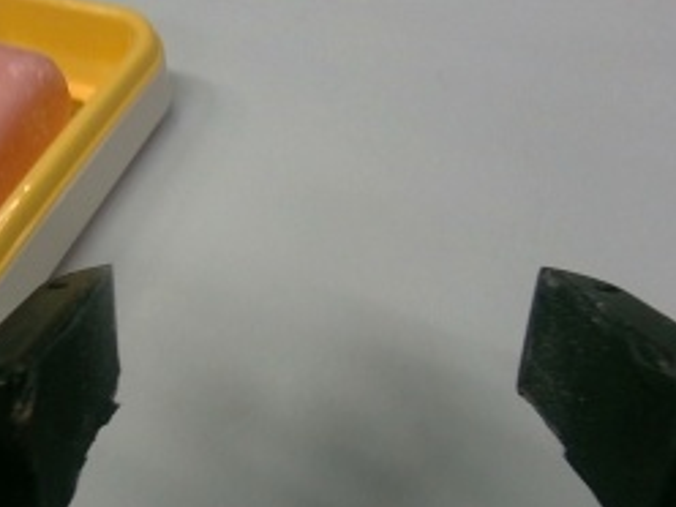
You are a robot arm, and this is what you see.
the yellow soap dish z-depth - 21.5 centimetres
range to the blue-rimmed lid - no blue-rimmed lid visible
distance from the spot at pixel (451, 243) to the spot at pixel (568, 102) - 8.6 centimetres
